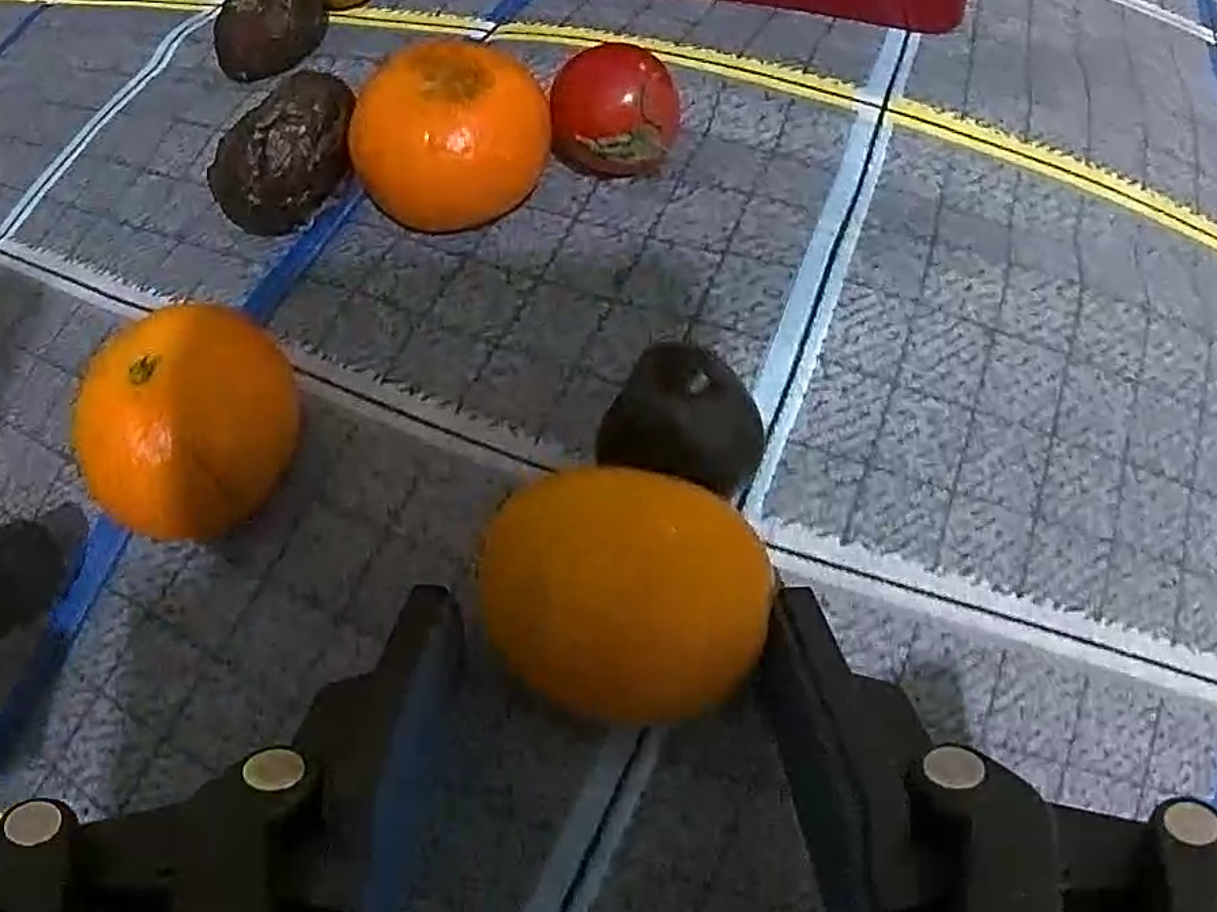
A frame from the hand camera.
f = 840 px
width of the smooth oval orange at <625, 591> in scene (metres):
0.04
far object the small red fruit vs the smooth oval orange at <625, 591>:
small red fruit
